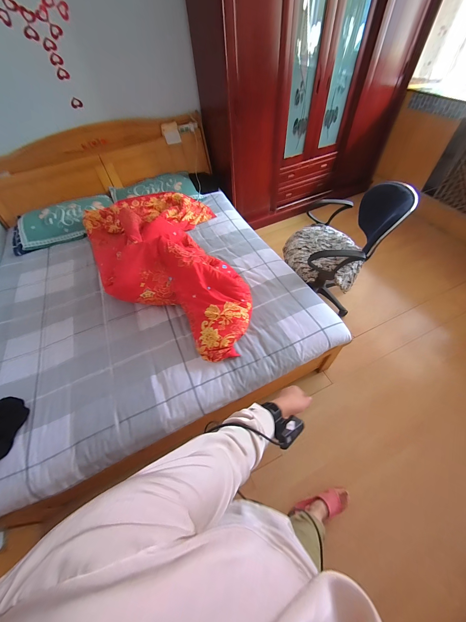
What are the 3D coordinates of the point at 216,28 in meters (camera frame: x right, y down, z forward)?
(-0.106, -1.862, 1.519)

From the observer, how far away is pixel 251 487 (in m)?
1.20

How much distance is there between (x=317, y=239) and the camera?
1545 mm

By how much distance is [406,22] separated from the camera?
1.59 meters

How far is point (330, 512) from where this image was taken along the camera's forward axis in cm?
102.5

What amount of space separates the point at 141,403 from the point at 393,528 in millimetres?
1302

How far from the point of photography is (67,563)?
130 mm

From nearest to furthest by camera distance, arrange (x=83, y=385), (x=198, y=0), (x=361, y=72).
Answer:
(x=83, y=385), (x=198, y=0), (x=361, y=72)

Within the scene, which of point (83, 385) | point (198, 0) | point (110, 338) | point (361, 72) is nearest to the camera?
point (83, 385)

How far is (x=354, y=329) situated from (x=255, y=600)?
1732mm

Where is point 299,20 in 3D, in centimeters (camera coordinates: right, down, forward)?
(41.3, -179.8, 142.4)

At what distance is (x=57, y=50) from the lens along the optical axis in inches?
59.17

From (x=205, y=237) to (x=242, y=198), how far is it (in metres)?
0.73

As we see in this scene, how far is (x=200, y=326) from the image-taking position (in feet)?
3.55

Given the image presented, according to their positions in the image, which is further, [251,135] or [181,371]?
[251,135]

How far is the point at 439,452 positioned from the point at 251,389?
1.14m

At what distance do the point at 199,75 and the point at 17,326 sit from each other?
2.16 metres

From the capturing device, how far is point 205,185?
7.072 ft

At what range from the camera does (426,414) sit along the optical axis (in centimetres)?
138.4

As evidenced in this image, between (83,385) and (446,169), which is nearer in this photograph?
(83,385)

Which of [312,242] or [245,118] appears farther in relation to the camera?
[245,118]

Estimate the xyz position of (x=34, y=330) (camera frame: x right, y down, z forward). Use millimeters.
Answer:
(-1024, 98, 1187)

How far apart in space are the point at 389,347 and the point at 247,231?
4.174 feet
